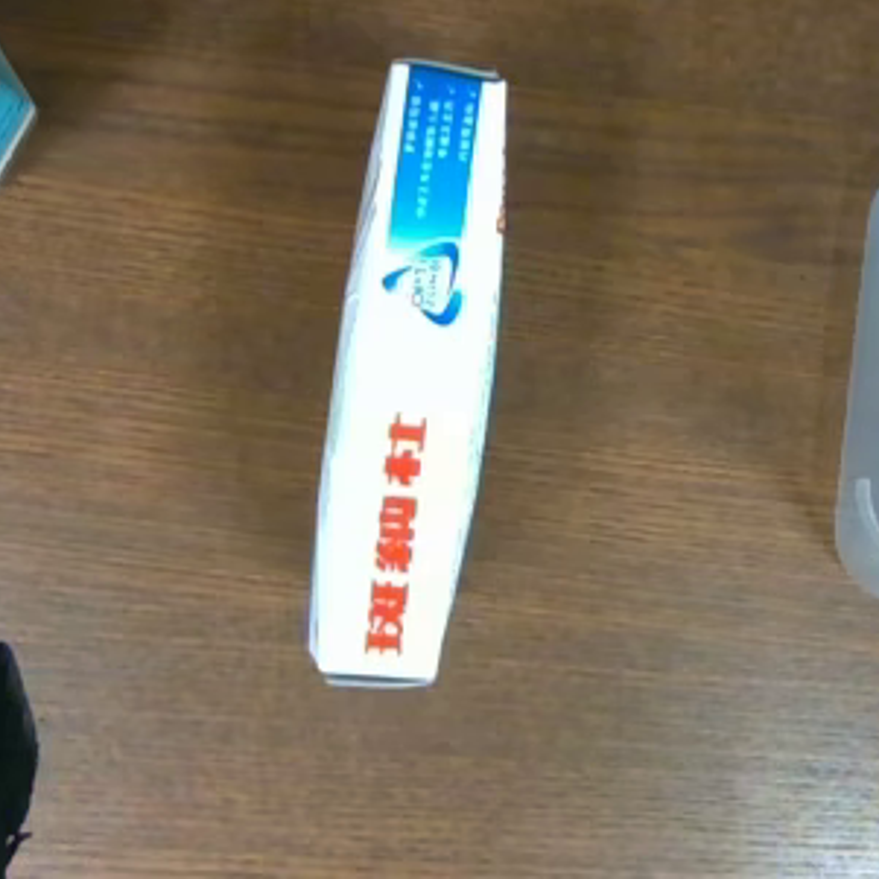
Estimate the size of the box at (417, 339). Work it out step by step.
True size ≈ 12.2 cm
Opposite edges: (373, 683), (452, 69)
Apparent size = √((452 − 373)² + (683 − 69)²) = 619 px
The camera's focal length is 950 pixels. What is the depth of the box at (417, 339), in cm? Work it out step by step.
Distance = focal length × true size ÷ apparent size = 950 × 12.2 ÷ 619 = 18.7 cm
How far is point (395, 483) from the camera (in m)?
0.187
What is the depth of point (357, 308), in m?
0.187
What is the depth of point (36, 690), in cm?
22.6
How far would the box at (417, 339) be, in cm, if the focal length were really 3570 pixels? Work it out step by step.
Distance = focal length × true size ÷ apparent size = 3570 × 12.2 ÷ 619 = 70.4 cm
